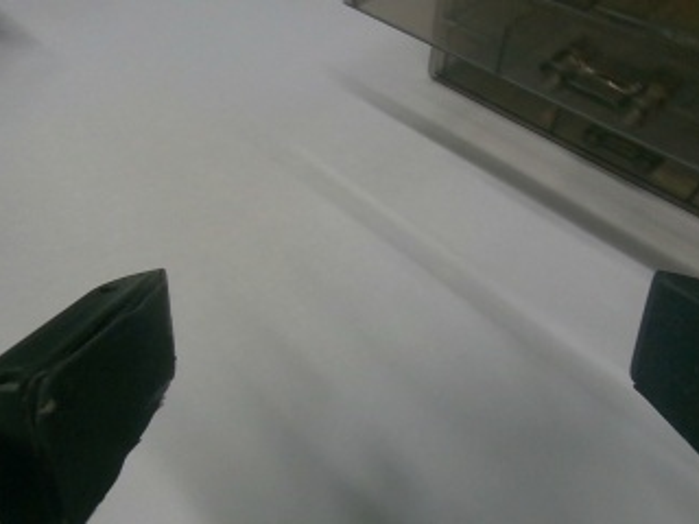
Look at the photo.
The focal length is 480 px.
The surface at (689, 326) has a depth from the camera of 8 cm.
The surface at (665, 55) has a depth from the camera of 12 cm.
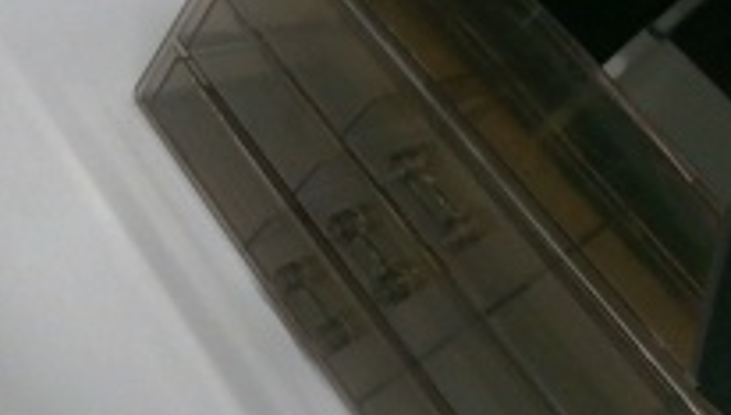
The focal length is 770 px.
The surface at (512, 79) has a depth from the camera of 35 cm.
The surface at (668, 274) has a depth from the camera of 34 cm.
